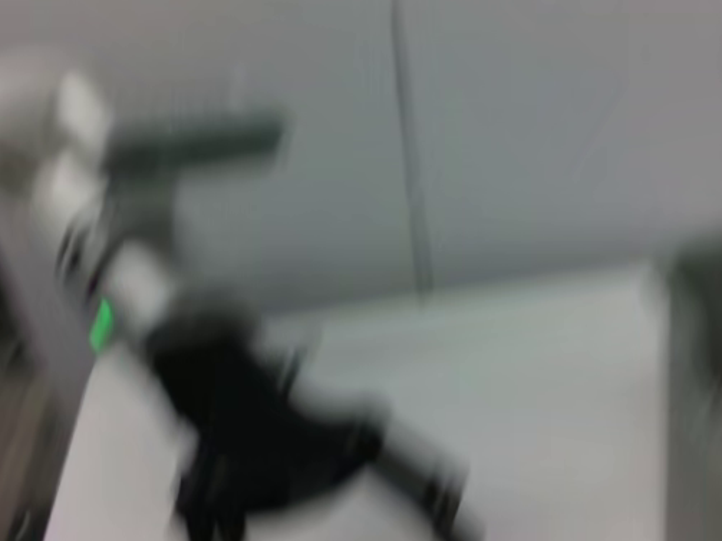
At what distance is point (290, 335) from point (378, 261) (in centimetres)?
10.5

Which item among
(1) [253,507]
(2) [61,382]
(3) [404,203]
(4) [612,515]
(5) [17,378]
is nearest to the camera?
(1) [253,507]

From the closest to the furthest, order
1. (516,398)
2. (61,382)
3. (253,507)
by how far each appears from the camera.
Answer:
(253,507) < (516,398) < (61,382)

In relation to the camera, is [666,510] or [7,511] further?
[7,511]

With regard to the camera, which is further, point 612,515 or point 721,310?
point 612,515

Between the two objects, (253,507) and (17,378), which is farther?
(17,378)

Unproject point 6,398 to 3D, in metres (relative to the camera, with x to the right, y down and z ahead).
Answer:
(-0.816, 0.294, 2.027)

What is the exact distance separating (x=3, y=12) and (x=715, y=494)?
62.5 cm

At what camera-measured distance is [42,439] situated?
1.87 meters

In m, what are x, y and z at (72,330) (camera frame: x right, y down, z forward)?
(-0.288, 0.060, 0.875)

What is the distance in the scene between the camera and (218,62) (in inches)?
27.98

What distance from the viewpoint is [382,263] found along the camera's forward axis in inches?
31.82

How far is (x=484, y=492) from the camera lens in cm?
56.4

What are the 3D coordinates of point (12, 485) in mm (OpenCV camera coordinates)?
(-691, 427, 1749)

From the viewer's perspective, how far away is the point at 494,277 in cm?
81.7

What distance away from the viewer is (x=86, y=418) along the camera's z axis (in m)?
0.69

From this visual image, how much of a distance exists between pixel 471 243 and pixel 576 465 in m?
0.27

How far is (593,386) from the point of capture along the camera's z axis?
2.139ft

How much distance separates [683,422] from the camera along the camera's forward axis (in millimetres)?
362

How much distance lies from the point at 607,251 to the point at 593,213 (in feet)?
0.14

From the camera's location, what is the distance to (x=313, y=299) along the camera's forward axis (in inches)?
32.55

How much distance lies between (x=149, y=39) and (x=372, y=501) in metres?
0.40

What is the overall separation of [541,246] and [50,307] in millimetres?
479
